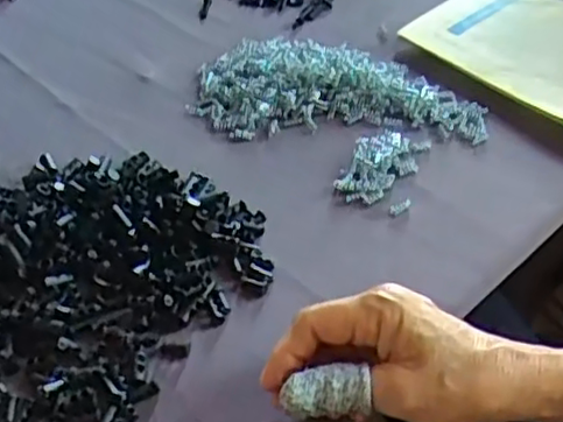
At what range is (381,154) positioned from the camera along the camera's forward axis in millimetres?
516

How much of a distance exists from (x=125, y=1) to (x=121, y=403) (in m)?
0.45

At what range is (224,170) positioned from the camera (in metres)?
0.52

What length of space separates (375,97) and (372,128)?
2.9cm

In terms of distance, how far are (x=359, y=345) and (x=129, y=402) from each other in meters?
0.13

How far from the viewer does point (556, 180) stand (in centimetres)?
50.0

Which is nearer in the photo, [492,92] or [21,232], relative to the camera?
[21,232]

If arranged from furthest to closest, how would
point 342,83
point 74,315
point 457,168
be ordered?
1. point 342,83
2. point 457,168
3. point 74,315

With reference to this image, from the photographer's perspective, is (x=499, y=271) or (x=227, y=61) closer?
(x=499, y=271)

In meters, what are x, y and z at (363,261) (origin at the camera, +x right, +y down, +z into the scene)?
(0.051, 0.032, 0.465)

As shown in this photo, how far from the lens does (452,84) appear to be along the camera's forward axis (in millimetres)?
563

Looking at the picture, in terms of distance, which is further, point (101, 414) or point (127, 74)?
point (127, 74)

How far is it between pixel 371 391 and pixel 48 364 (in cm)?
18.6

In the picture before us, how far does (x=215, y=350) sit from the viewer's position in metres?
0.42

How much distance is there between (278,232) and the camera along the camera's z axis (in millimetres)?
473

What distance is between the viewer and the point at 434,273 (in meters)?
0.46

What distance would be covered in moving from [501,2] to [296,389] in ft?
1.47

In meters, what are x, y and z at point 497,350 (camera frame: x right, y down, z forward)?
(0.101, 0.065, 0.348)

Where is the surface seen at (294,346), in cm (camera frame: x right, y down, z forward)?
(0.6, 6.6, 36.3)

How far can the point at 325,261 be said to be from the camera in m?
0.47

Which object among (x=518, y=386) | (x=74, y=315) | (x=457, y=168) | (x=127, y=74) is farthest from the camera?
(x=127, y=74)

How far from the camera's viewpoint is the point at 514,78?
0.55 metres

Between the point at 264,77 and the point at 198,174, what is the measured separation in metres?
0.11
